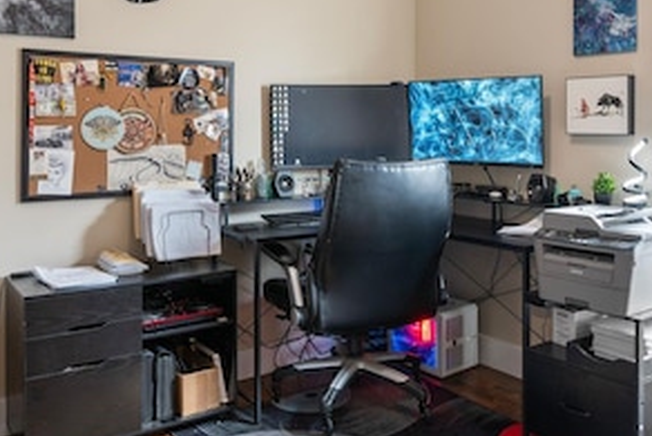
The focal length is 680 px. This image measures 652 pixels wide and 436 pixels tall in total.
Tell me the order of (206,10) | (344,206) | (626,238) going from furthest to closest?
(206,10)
(344,206)
(626,238)

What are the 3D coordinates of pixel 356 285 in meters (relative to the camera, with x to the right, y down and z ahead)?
(0.13, 0.26, 2.76)

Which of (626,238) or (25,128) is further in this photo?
(25,128)

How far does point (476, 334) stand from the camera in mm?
3486

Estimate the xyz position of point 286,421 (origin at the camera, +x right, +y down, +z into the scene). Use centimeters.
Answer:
(-14, 83, 296)

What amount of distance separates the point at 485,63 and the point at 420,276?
120cm

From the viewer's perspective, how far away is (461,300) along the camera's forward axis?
141 inches

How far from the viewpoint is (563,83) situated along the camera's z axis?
9.61ft

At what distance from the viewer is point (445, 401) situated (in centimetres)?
307

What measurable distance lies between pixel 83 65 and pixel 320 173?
122 cm

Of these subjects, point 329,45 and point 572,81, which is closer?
point 572,81

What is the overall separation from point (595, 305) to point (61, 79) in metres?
2.23

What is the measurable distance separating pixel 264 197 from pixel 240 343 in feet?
2.33

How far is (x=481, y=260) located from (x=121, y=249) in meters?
1.73

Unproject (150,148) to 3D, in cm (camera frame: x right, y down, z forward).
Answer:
(-75, -32, 307)

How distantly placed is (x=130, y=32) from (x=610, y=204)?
2.17 m

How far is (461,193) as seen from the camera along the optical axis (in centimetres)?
333

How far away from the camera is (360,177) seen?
257 cm

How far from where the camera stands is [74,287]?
2604mm

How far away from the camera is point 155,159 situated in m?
3.09

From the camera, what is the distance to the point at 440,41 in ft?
11.9

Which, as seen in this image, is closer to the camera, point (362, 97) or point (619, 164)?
point (619, 164)

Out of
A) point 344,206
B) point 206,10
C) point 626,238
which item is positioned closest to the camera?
point 626,238
